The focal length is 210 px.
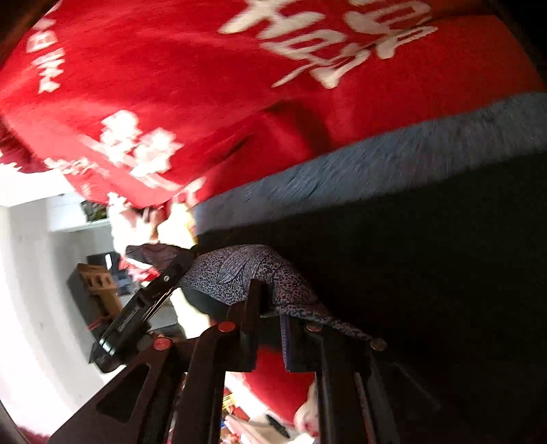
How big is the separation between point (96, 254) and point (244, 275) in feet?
14.239

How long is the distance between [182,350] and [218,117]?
0.639ft

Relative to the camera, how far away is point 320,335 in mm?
71

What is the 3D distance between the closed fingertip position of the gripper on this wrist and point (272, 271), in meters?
0.013

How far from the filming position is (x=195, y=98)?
149mm

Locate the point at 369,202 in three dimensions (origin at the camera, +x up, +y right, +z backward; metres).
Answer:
(0.021, 0.070, -0.132)

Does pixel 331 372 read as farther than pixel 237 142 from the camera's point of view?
No

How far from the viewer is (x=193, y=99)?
0.492 feet

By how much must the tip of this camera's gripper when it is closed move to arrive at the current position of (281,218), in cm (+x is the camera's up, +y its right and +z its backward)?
(5.0, 1.2, -7.1)

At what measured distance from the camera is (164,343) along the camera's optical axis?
0.221ft

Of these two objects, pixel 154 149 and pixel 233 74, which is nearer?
pixel 233 74

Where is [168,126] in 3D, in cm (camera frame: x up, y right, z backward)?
(11.2, -10.5, -18.3)

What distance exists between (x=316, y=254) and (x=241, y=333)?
0.111 metres

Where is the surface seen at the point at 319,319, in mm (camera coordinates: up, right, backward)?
(-36, 22, -81)

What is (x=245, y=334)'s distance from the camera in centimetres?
7.6

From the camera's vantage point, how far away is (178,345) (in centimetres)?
7.2

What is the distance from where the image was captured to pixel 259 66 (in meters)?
0.120

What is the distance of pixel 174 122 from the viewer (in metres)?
0.178

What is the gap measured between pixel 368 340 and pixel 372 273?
76 mm

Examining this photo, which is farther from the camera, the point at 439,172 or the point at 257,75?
the point at 257,75

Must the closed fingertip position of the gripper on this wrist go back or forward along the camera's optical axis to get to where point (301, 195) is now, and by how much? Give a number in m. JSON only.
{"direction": "forward", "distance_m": 0.049}

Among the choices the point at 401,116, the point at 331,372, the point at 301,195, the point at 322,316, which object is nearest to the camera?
the point at 331,372

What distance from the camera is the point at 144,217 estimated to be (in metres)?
0.769

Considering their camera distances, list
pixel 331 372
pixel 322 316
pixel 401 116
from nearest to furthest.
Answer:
pixel 331 372 < pixel 322 316 < pixel 401 116

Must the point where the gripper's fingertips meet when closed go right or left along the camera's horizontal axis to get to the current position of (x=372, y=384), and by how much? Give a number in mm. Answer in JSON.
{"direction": "right", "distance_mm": 34}

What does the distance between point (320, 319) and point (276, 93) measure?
0.555 ft

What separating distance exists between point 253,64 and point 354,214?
135mm
